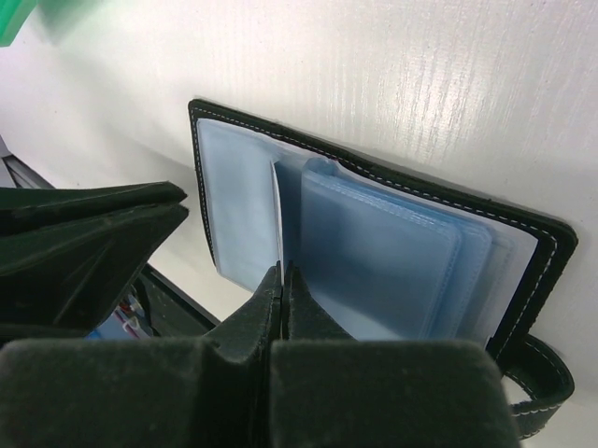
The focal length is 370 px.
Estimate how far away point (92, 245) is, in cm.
16.4
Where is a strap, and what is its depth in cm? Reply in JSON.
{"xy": [538, 371], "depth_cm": 11.2}
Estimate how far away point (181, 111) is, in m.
0.181
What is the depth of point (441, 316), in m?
0.124
